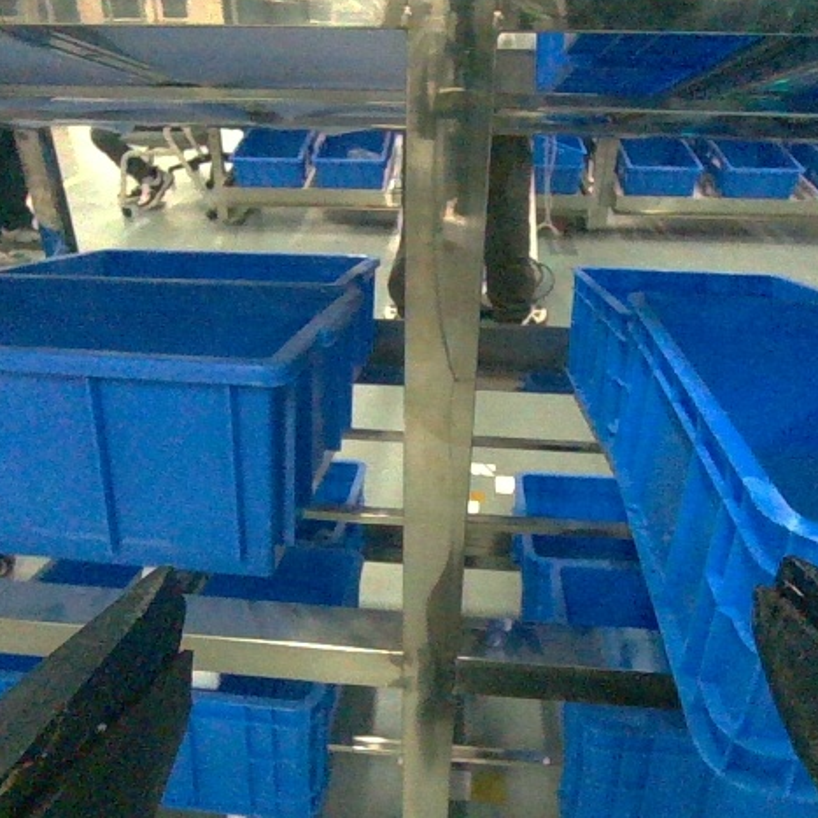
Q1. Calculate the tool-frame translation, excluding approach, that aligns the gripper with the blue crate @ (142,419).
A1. left: 8 inches, down: 7 inches

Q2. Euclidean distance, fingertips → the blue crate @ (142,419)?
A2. 18 inches

